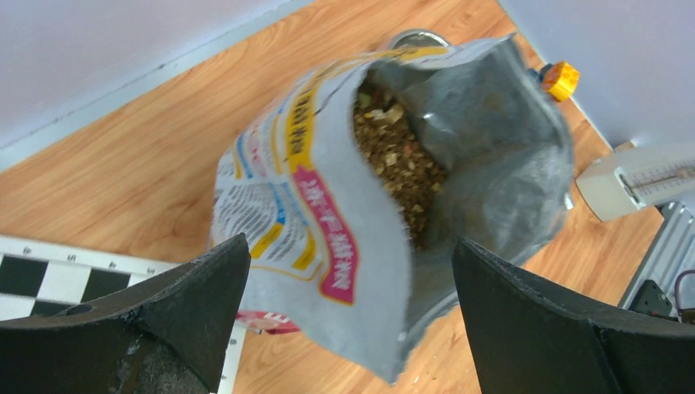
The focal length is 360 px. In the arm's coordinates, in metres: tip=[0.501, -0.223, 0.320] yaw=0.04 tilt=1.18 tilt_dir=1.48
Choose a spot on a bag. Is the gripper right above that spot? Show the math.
Bag: pixel (341, 278)
Going straight down, the gripper lands at: (310, 261)
Gap right in the image: about 0.016 m
Gap up in the image: about -0.012 m
Image right, in the arm's axes = (cos(yaw), sin(yaw)) = (cos(0.04), sin(0.04)) = (0.999, 0.040)
Image up, in the arm's axes = (-sin(yaw), cos(yaw)) = (-0.040, 0.999)
Move = gap right * image right + gap up * image up = 0.016 * (0.999, 0.040) + (-0.012) * (-0.040, 0.999) = (0.016, -0.011) m
Target = tip + move = (0.501, -0.223) + (0.016, -0.011) = (0.517, -0.234) m
Length of the move = sqrt(0.016^2 + (-0.011)^2) = 0.019 m
Lined up (within 0.02 m)? 0.019 < 0.02, so yes
